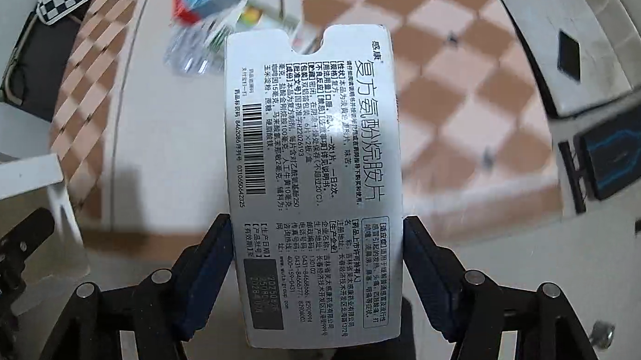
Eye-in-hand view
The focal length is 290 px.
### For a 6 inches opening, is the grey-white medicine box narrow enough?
yep

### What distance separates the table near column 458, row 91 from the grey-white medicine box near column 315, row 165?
about 7.0 inches

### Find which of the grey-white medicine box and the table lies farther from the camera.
the table

